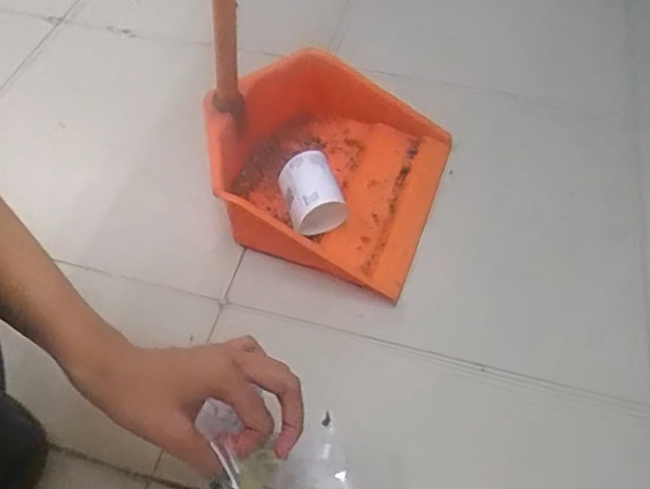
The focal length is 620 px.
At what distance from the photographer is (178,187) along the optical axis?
62.3cm

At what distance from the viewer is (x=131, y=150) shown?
0.610m

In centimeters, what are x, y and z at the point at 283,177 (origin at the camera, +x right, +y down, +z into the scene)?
(-4.5, -7.1, 65.1)

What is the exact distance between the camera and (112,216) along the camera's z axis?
2.020 ft

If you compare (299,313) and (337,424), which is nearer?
(337,424)

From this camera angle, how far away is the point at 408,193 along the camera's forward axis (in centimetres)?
71.4

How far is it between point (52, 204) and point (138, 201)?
8.5cm

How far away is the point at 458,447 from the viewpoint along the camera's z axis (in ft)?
1.706

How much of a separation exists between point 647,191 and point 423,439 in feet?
1.435

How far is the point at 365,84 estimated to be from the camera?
71.7 centimetres

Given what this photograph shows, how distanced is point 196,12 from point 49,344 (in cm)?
32.8

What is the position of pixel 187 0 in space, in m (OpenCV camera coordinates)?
(-0.124, -0.217, 0.544)

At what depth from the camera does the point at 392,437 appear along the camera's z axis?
1.733ft

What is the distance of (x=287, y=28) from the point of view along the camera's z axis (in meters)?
1.337

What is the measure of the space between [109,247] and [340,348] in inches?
9.96

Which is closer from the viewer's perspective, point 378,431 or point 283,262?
point 378,431

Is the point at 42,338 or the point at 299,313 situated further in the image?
the point at 299,313

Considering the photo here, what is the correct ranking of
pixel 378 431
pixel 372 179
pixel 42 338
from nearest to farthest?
pixel 42 338, pixel 378 431, pixel 372 179

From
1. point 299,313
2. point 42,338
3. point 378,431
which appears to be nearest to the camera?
point 42,338

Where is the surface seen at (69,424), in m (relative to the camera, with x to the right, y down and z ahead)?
(-0.214, 0.151, 0.505)

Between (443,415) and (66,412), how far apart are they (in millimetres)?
319

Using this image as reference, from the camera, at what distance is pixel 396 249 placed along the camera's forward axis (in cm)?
69.9

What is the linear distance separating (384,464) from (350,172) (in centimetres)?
31.6
